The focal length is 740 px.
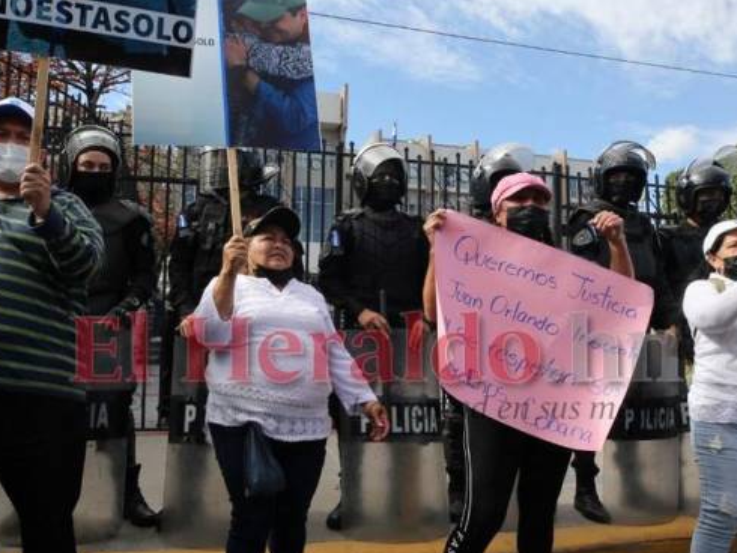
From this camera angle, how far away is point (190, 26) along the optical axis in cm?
291

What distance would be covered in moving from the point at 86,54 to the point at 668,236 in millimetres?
4000

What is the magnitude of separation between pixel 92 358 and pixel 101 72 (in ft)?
47.0

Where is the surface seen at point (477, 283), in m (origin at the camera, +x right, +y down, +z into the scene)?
(0.45, 0.03, 3.10)

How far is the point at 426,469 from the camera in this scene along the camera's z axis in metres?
4.10

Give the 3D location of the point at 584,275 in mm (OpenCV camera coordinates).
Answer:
(889, -2, 3112)

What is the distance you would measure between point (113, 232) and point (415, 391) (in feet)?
6.39

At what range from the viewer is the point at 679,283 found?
5.10 metres

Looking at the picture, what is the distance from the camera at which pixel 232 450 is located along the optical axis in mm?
2954

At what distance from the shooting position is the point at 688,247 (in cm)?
516

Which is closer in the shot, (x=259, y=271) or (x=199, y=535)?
(x=259, y=271)

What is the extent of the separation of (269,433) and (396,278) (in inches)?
70.0

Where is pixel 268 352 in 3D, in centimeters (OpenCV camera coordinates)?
(-40, 31, 297)

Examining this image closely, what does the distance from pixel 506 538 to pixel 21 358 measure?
9.05ft

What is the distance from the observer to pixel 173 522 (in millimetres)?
3835

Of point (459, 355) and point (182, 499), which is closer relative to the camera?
point (459, 355)

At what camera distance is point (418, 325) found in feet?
13.6

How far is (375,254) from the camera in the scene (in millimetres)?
4543

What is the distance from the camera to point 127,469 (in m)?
4.15

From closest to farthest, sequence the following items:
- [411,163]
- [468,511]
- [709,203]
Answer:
[468,511] → [709,203] → [411,163]

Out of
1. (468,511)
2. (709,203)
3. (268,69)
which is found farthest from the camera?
(709,203)

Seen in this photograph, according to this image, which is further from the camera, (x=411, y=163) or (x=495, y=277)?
(x=411, y=163)

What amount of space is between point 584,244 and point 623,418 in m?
1.19
